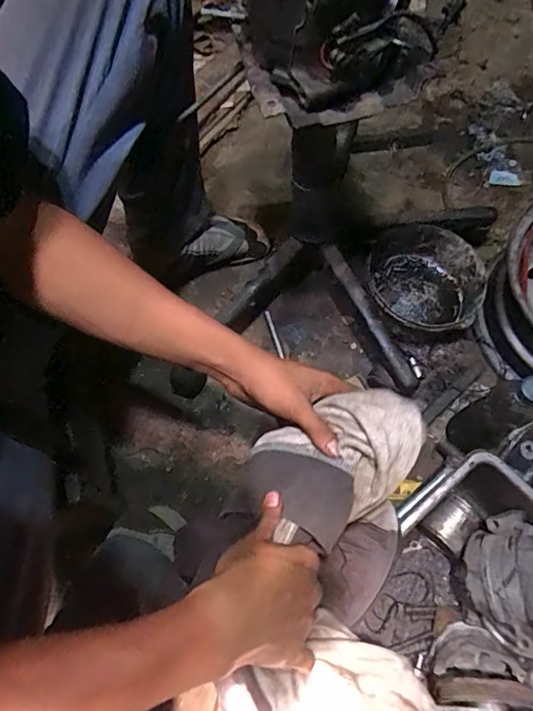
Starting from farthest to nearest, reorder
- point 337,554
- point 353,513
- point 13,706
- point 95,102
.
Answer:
point 337,554 → point 95,102 → point 353,513 → point 13,706

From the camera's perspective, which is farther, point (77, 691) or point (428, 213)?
point (428, 213)

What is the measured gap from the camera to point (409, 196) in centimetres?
92.4

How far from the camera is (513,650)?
59.4 cm

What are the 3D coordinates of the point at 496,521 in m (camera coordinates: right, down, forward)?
(0.275, 0.199, 0.578)

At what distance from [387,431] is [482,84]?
3.103 ft

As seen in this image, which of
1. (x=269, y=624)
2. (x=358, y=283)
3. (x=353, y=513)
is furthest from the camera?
(x=358, y=283)

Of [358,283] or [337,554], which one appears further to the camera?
[358,283]

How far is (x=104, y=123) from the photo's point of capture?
1.593ft

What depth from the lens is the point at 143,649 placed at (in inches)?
11.73

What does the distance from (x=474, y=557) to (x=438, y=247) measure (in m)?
0.51

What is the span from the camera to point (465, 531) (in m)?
0.61

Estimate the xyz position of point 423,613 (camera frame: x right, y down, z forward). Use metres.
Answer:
(0.213, 0.350, 0.656)

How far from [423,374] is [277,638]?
1.783 ft

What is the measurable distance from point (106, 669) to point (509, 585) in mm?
448

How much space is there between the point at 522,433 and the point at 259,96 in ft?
1.97

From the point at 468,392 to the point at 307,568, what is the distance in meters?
0.49

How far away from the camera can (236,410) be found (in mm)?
776

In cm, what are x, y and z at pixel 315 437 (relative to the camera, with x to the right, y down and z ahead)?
(4.5, 7.5, 44.2)

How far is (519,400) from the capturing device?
22.83 inches

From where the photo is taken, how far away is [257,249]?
871mm

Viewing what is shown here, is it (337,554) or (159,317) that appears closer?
(159,317)

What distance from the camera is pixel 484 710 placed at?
0.52 m
